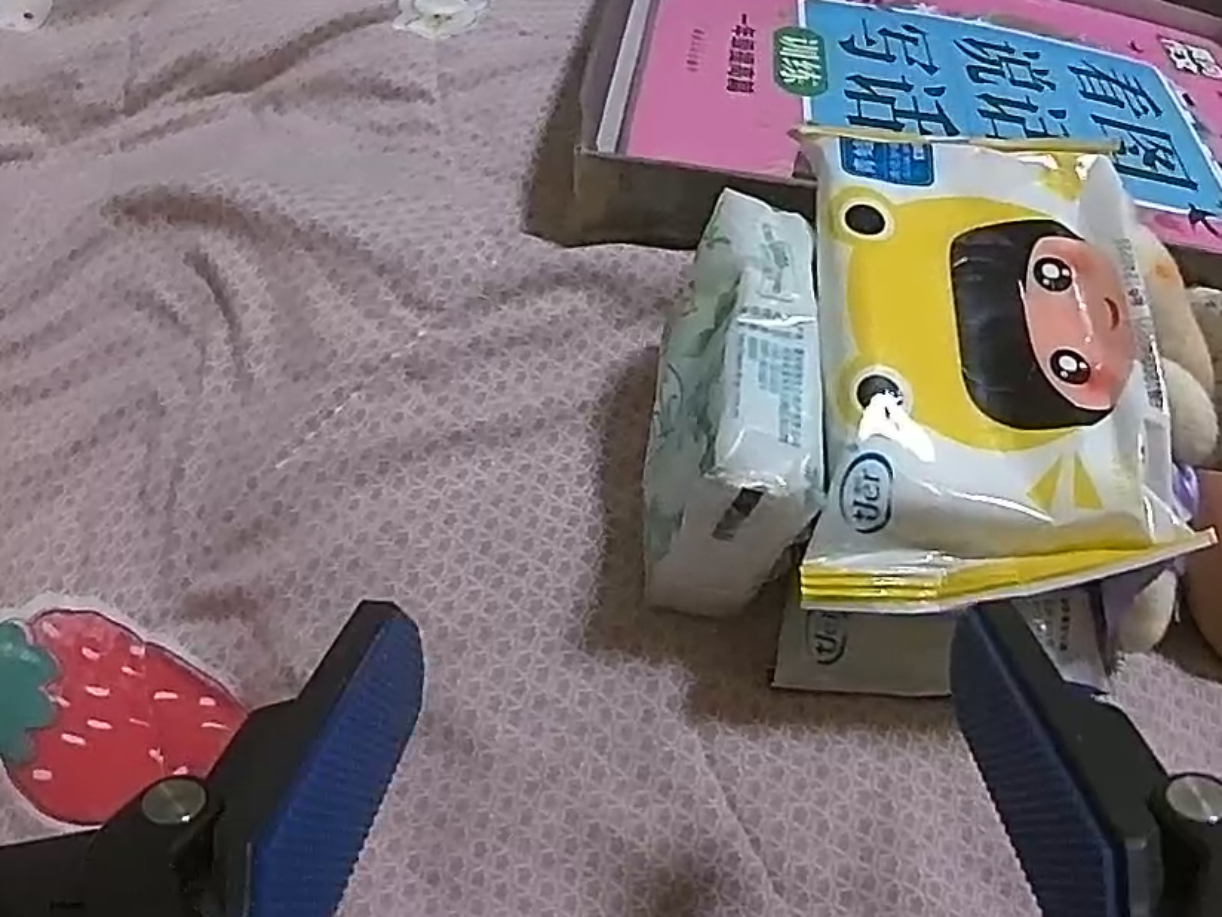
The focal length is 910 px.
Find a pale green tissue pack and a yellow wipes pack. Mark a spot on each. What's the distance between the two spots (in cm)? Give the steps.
Pale green tissue pack: at (734, 404), depth ~ 16.1 cm
Yellow wipes pack: at (982, 377), depth ~ 17.1 cm
Offset across the image ~ 4.9 cm
Depth offset = 17.1 - 16.1 = 1.0 cm
Total distance = sqrt(offset across the image**2 + depth offset**2) = sqrt(4.9**2 + 1.0**2) = 5.0 cm
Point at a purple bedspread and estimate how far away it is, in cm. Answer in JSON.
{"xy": [143, 260], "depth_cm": 22.3}
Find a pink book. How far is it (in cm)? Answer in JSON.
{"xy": [706, 33], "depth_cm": 33.2}
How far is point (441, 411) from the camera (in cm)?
21.0
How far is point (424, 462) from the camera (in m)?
0.202
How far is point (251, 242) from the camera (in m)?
0.227
